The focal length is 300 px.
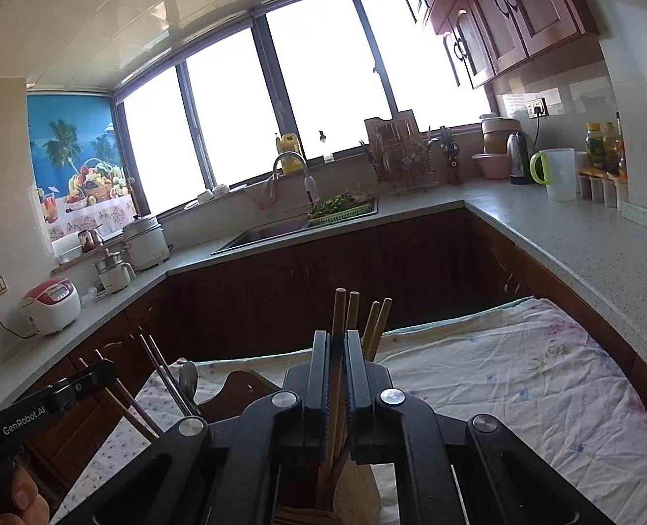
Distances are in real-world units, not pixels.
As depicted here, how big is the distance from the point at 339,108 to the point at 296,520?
1.90 metres

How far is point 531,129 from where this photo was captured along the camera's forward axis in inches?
44.89

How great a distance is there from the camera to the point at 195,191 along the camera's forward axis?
2.02 meters

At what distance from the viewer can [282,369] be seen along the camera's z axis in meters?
0.48

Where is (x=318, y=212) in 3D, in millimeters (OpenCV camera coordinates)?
(-25, -227, 1371)

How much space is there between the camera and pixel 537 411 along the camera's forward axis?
0.24 meters

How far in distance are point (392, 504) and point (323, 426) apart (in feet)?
0.80

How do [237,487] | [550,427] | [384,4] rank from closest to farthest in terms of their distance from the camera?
[237,487]
[550,427]
[384,4]

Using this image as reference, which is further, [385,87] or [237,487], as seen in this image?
[385,87]

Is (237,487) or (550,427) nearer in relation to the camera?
(237,487)

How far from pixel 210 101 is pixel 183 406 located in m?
2.12

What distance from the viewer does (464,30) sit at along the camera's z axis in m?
0.96

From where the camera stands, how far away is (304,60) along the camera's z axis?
63.32 inches

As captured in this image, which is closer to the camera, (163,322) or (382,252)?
(382,252)

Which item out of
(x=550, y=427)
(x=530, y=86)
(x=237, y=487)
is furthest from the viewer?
(x=530, y=86)

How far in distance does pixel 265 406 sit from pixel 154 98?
99.33 inches

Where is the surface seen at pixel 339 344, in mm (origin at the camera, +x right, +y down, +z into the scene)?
(7, 34, 124)

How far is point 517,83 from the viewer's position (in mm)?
1063

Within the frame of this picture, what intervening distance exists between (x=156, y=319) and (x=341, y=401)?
141.3cm

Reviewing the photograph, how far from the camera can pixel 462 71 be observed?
3.932 feet

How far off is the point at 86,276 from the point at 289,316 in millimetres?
1230

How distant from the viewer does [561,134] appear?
2.985 ft

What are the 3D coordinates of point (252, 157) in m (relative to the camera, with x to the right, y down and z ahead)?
(-0.472, -0.697, 1.889)
